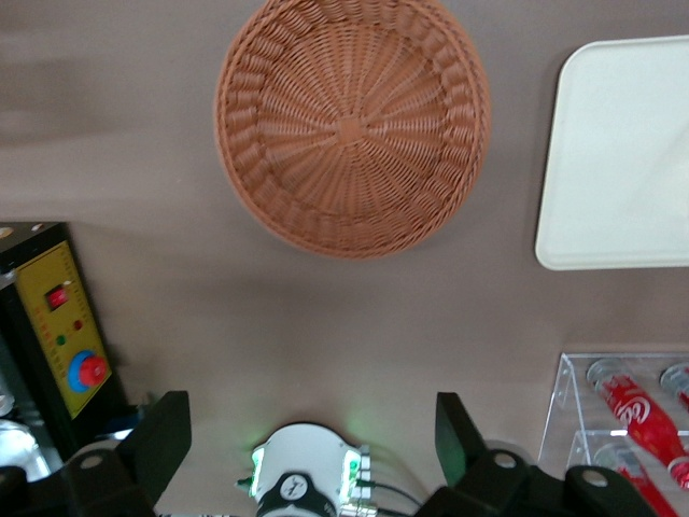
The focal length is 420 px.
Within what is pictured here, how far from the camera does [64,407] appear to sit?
1.835 feet

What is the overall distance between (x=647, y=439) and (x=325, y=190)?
492 mm

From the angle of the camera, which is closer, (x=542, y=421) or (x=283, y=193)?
(x=283, y=193)

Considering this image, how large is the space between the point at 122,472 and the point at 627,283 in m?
0.63

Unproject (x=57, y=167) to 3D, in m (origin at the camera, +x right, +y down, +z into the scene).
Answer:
(-0.373, -0.124, 0.534)

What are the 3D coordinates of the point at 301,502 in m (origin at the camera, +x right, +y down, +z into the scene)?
(-0.063, 0.331, 0.577)

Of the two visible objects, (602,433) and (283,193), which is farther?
(602,433)

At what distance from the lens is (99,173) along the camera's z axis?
0.54m

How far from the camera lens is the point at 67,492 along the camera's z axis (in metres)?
0.09

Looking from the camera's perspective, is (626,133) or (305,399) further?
(305,399)

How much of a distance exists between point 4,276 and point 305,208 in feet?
1.15

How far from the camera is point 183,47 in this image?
46.6 centimetres

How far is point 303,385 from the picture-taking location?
2.200 feet

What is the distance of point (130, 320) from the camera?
2.077 ft

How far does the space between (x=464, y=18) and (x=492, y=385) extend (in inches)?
19.91

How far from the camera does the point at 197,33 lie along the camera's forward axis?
0.46m

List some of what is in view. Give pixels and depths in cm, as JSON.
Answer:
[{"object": "tray", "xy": [624, 162], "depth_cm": 49.3}]

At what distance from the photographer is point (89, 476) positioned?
0.322 ft
